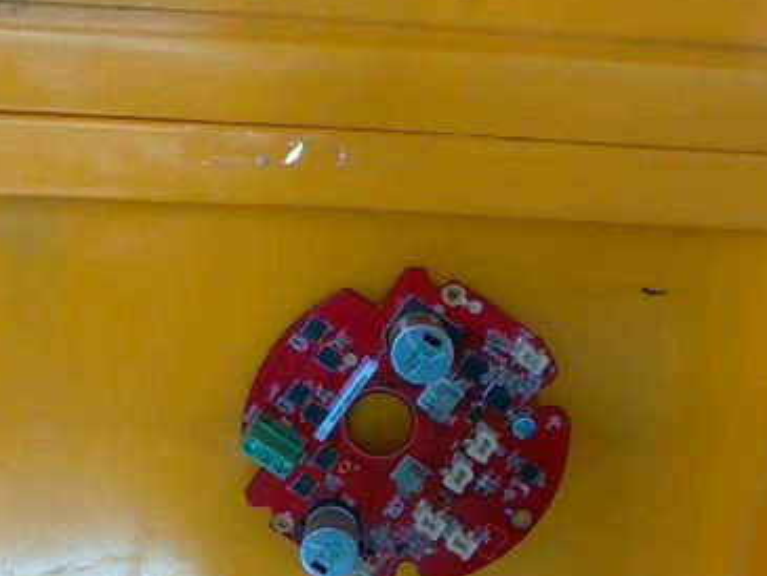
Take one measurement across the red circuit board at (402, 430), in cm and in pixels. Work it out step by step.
Actual size ≈ 9.1 cm
Edges: (276, 342), (535, 522)
Size in pixels = √((535 - 276)² + (522 - 342)²) = 315 px
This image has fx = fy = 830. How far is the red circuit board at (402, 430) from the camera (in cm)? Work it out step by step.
Depth = focal length · actual size / size in pixels = 830 · 9.1 / 315 = 24.0 cm
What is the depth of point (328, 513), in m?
0.236
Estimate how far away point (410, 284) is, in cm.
22.6
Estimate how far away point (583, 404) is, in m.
0.246
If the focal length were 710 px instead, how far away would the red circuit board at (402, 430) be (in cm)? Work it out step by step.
Depth = focal length · actual size / size in pixels = 710 · 9.1 / 315 = 20.5 cm
